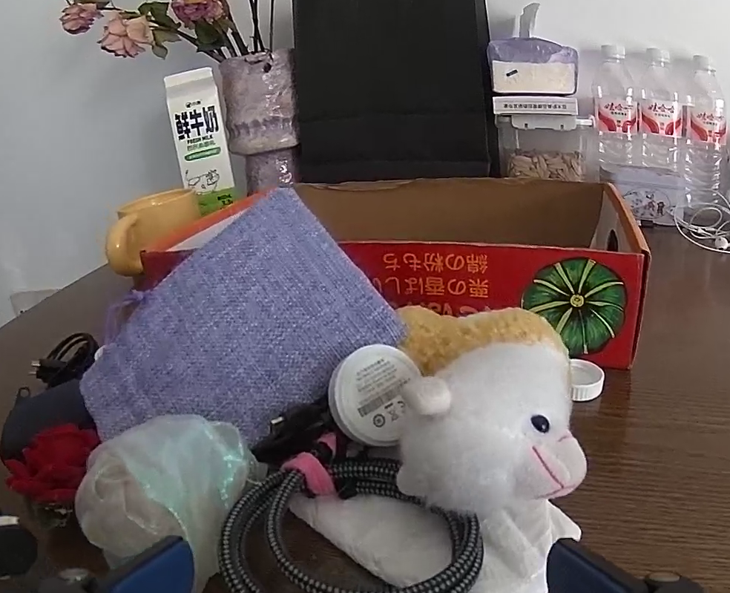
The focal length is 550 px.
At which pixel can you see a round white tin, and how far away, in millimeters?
(372, 396), 210 millimeters

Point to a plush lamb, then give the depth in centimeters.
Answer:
(491, 426), 16.2 centimeters

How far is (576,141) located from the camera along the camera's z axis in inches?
24.29

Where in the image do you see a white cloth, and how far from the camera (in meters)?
[510,581], 0.157 meters

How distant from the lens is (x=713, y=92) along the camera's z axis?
589 mm

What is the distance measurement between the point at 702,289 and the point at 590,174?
0.29 meters

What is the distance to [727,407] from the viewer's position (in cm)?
25.0

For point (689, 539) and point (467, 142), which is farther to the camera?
point (467, 142)

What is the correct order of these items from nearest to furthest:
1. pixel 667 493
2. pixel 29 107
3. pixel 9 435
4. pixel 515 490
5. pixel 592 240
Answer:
1. pixel 515 490
2. pixel 667 493
3. pixel 9 435
4. pixel 592 240
5. pixel 29 107

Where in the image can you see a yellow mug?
(150, 233)

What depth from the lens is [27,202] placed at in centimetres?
112.3

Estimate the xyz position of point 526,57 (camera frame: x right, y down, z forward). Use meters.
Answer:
(0.182, -0.287, 0.585)

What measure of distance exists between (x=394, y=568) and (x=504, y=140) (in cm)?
59.3

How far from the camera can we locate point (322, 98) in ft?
2.35

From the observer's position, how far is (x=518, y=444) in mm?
160

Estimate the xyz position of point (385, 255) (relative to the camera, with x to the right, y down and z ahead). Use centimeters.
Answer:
(1.1, -2.3, 31.0)

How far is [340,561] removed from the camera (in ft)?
0.60

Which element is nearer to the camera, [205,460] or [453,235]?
[205,460]

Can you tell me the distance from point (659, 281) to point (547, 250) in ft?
0.70

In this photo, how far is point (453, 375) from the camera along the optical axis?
18.4cm

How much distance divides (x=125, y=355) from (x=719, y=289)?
0.45 metres
